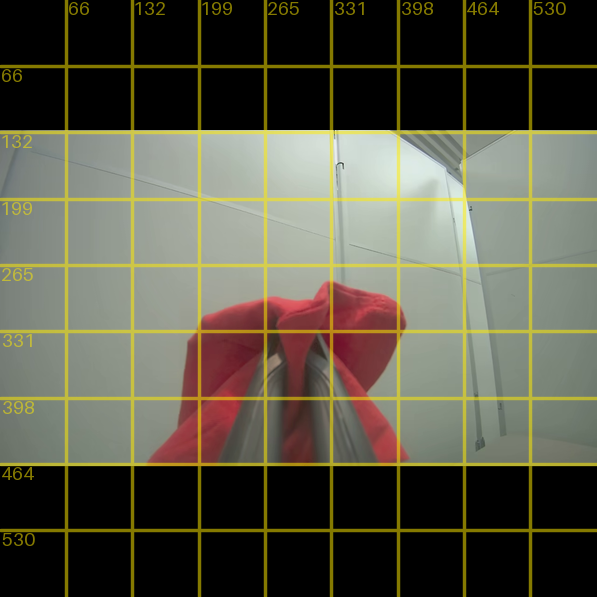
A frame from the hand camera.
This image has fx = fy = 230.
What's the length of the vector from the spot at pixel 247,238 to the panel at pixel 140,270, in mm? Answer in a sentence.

Between the spot at pixel 247,238 and the panel at pixel 140,270, the distance is 292 mm.

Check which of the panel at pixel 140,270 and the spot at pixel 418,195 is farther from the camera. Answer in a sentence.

Comparing how far the panel at pixel 140,270 and the spot at pixel 418,195 are from the camera, the farther is the spot at pixel 418,195.

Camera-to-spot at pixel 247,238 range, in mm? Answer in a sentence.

The image puts the spot at pixel 247,238 at a depth of 679 mm.

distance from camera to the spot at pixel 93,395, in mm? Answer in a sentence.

The image puts the spot at pixel 93,395 at a depth of 465 mm.

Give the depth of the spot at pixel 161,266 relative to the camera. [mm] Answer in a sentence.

From the viewpoint of this photo, the spot at pixel 161,266 is 555 mm away.

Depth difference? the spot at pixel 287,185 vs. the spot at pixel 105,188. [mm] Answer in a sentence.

In this image, the spot at pixel 287,185 is behind the spot at pixel 105,188 by roughly 244 mm.

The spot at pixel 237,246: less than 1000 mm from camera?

yes

